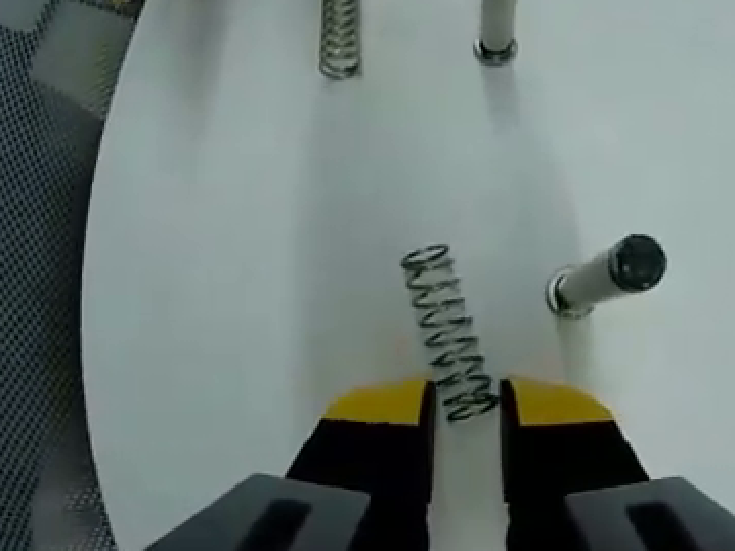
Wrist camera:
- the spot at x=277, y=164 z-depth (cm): 15.1
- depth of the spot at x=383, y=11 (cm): 15.4
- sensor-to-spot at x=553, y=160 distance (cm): 12.9
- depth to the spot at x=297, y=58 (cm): 15.8
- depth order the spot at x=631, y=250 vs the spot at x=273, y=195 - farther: spot at x=273, y=195
